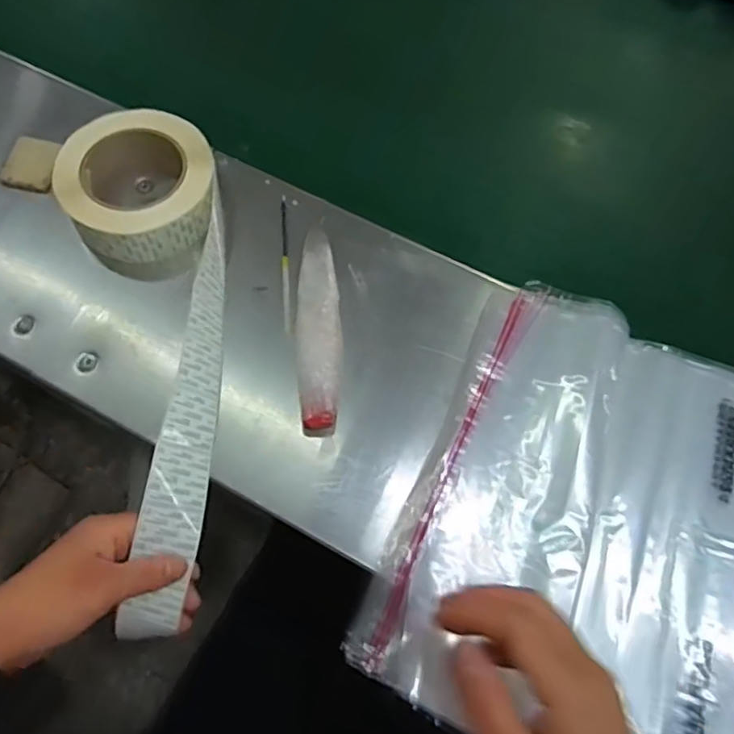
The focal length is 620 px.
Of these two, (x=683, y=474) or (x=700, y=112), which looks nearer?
(x=683, y=474)

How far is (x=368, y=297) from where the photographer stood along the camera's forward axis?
47.5 cm

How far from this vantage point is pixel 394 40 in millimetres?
823

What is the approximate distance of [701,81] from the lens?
0.698 m

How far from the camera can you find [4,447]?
1051 millimetres

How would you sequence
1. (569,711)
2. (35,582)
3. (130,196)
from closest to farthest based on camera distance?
(569,711) → (35,582) → (130,196)

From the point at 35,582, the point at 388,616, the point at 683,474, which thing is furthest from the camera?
the point at 683,474

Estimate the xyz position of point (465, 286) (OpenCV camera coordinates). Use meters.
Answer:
(0.076, -0.064, 0.488)

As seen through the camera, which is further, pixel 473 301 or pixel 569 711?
pixel 473 301

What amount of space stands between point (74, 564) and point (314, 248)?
27.6cm

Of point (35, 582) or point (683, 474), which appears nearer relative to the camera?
point (35, 582)

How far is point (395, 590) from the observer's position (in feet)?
1.304

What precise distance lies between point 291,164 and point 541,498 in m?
0.664

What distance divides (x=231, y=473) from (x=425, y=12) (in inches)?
26.90

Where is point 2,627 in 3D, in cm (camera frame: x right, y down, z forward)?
(-19.6, 13.9, 33.3)

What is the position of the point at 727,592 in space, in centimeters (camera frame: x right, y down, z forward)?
(22.2, 13.8, 41.0)

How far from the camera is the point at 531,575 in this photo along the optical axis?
1.312 ft

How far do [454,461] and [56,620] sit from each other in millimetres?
256

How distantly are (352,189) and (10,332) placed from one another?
0.576m

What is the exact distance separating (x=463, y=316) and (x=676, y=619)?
234 millimetres

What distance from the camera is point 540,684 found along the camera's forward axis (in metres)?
0.277

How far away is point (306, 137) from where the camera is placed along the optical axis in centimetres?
89.4

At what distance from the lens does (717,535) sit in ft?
1.376
